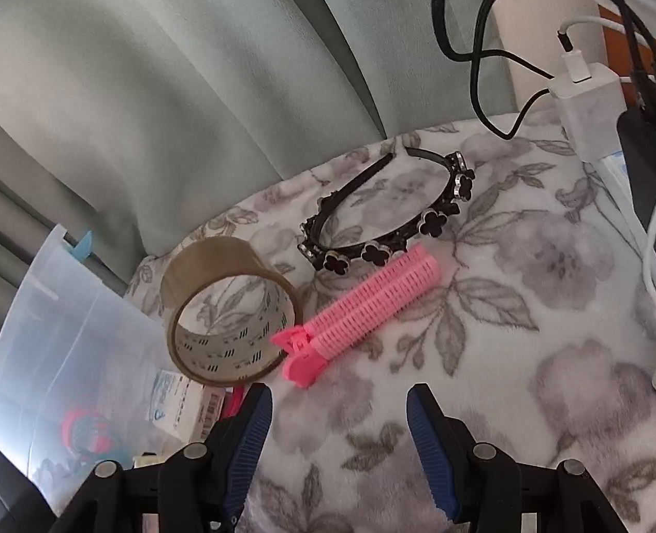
Please report the distance between the lens and point [175, 278]. Tell me briefly.
=> Its depth is about 17.7 centimeters.
Measure how far point [141, 440] and point [436, 191] are from each other. Tell me briefly.
=> It's about 30.2 centimeters.
From where this photo was taken, how far away is point [487, 361]? Tell me briefly.
=> Maybe 13.3 centimeters.
